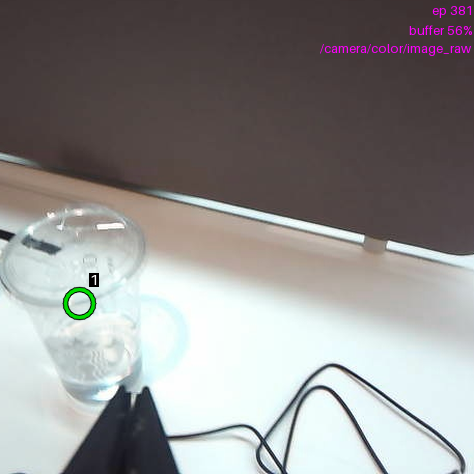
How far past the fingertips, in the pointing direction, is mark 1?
Approx. 15.3 cm
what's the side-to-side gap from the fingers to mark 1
5.5 cm to the left
